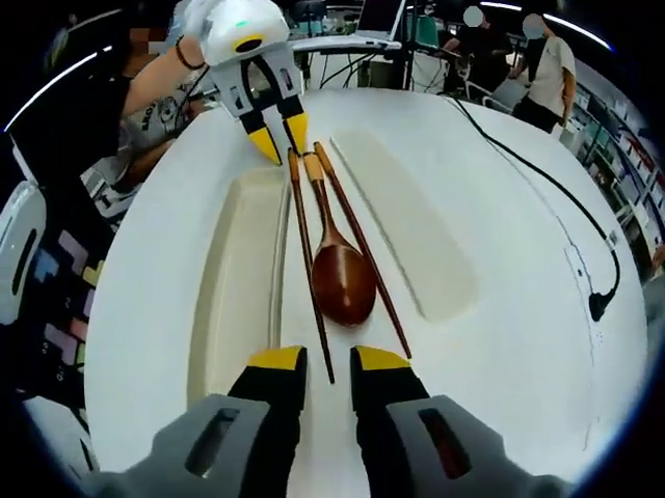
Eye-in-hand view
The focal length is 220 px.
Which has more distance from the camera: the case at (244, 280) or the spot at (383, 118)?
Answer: The spot at (383, 118)
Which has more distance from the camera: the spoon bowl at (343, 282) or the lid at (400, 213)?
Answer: The lid
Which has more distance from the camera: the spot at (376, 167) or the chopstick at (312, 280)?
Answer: The spot at (376, 167)
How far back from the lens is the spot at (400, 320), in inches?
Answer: About 5.1 in
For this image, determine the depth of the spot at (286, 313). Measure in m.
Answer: About 0.136 m
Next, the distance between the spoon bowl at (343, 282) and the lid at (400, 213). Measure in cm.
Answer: About 8.8 cm
